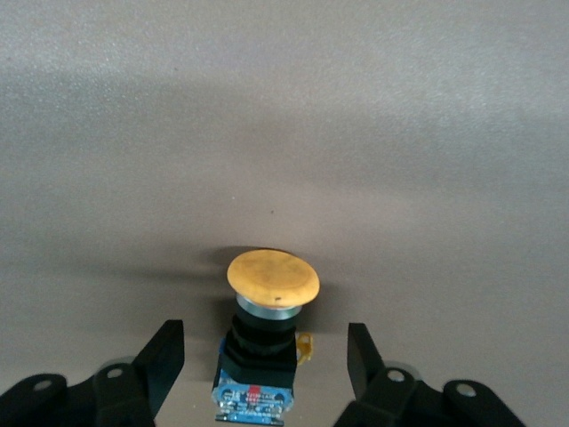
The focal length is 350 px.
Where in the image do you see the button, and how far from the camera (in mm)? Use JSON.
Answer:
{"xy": [268, 342], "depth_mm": 142}

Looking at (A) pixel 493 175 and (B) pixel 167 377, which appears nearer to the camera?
(B) pixel 167 377

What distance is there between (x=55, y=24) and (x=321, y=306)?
6.47 inches

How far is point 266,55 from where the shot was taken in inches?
5.38

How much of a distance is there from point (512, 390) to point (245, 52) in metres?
0.228

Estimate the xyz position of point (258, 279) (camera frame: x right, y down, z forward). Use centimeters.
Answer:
(-1.2, 2.5, 13.7)

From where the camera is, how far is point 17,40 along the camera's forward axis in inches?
5.18

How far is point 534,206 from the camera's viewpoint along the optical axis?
16.1 cm

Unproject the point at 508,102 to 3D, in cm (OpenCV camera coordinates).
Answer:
(9.5, -4.9, 14.6)

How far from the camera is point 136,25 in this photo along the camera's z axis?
0.432 ft

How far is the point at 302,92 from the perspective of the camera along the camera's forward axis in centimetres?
14.2

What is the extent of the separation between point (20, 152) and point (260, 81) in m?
0.106

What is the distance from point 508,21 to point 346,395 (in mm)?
194

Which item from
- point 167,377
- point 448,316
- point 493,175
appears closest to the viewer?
point 167,377

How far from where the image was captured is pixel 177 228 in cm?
15.7

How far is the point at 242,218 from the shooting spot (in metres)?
0.157

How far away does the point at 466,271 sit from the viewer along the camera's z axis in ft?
0.560
